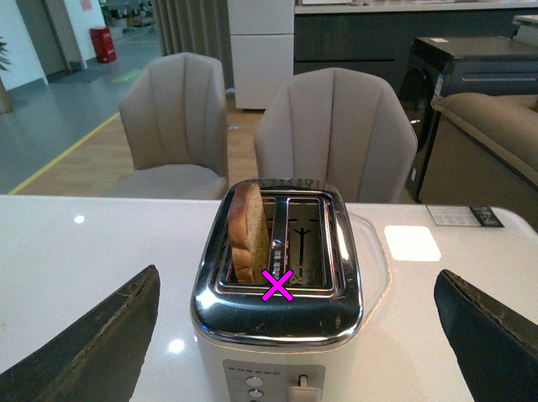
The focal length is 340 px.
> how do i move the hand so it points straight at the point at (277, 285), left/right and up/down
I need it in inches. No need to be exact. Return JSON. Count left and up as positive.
{"left_in": 0, "up_in": -6}
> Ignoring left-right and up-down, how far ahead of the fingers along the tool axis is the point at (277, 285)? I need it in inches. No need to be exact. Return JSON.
{"answer_in": 6}
